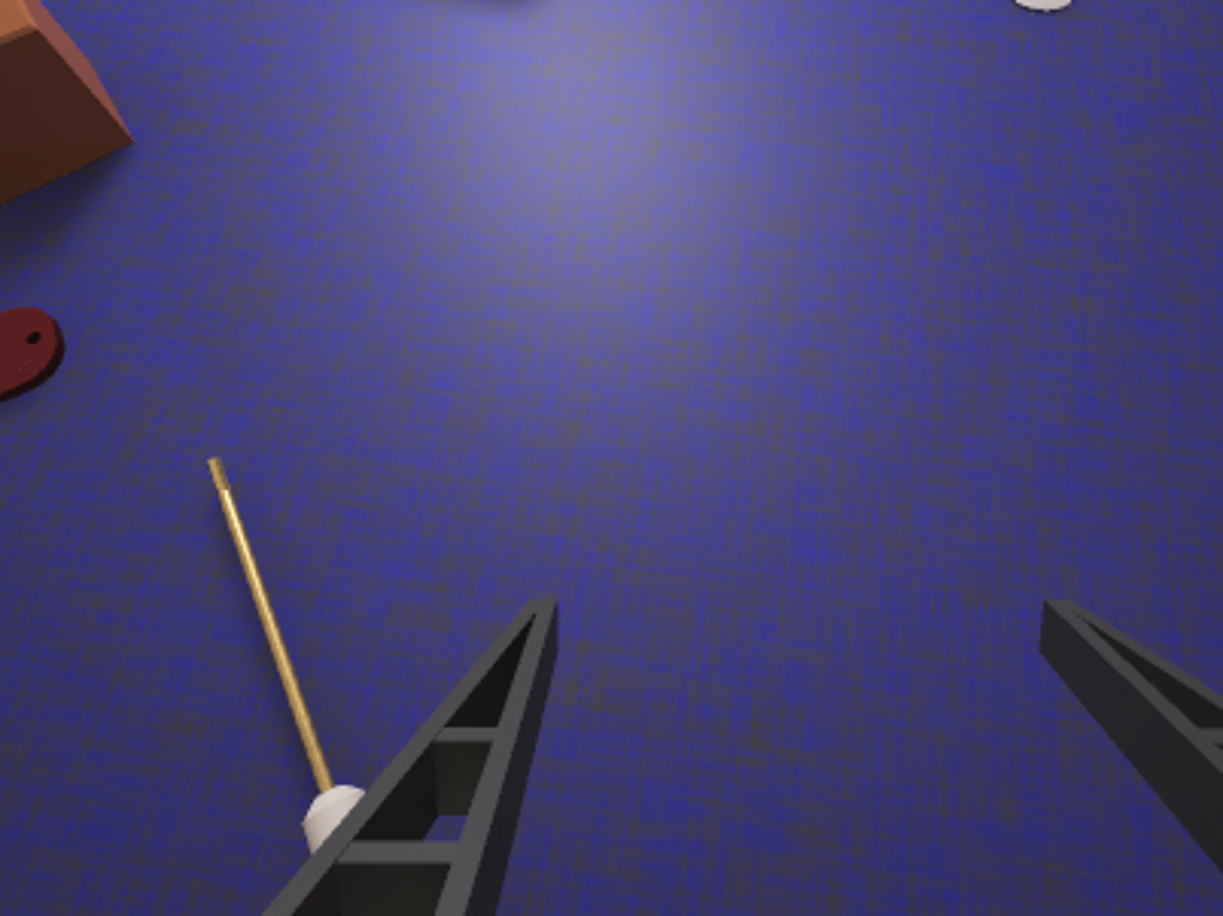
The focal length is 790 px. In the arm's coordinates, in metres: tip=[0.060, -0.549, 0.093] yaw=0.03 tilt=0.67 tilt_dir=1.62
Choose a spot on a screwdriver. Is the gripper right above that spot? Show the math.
Screwdriver: at (290, 680)
Going straight down, the gripper lands at: (754, 682)
Error right in the picture ≈ -0.100 m
Error up in the picture ≈ 0.000 m
Picture right, in the arm's axes = (cos(yaw), sin(yaw)) = (cos(0.03), sin(0.03)) = (1.000, 0.030)
Picture up, in the arm's axes = (-sin(yaw), cos(yaw)) = (-0.030, 1.000)
Move = error right * picture right + error up * picture up = -0.100 * (1.000, 0.030) + 0.000 * (-0.030, 1.000) = (-0.100, -0.003) m
Goal = tip + move = (0.060, -0.549) + (-0.100, -0.003) = (-0.040, -0.552) m
Length of the move = sqrt((-0.100)^2 + (-0.003)^2) = 0.100 m
Lined up (within 0.02 m)? 0.100 >= 0.02, so no
